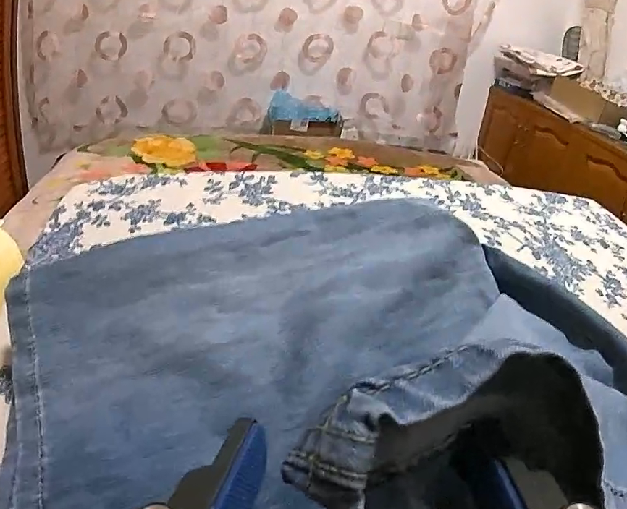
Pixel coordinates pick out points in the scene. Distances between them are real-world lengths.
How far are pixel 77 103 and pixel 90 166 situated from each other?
101.6cm

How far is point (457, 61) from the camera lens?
6.765 ft

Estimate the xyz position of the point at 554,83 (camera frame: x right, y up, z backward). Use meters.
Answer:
(1.090, 0.848, -1.763)

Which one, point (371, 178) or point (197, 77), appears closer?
point (371, 178)

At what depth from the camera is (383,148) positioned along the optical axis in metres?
1.562

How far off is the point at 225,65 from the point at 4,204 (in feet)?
4.147

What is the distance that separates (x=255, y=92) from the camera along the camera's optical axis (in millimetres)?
2046

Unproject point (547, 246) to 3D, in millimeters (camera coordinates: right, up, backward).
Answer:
(235, 14, -408)

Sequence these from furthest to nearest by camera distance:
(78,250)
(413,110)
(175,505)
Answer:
(413,110) → (78,250) → (175,505)

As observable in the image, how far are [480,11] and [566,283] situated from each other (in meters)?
2.149

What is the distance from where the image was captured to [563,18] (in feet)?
6.643

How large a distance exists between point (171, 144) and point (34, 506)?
4.362 ft

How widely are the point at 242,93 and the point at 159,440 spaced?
6.794ft

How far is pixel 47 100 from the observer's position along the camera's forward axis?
1.795 metres

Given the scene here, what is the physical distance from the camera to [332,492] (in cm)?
8.9

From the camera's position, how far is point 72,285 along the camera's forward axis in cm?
21.2

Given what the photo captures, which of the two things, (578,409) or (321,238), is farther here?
(321,238)

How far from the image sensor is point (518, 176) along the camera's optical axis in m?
2.044

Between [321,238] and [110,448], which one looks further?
[321,238]

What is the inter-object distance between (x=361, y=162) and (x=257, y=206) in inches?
41.52

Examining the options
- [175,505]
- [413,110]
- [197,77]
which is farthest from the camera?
[413,110]

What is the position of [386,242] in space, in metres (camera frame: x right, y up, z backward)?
(0.040, 0.007, -0.243)

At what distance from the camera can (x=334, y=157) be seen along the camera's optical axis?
4.640ft
